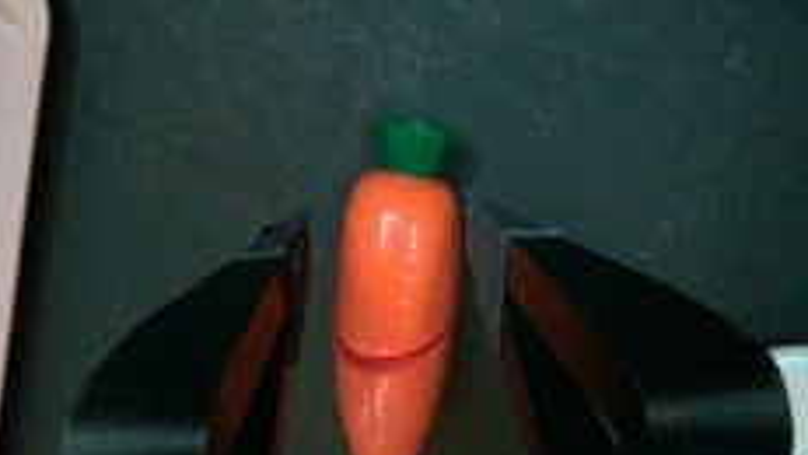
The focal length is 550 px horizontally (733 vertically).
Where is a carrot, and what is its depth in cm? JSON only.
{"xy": [404, 236], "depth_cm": 15.3}
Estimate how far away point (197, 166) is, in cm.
20.3
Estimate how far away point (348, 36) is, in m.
0.190
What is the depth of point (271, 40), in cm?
19.5
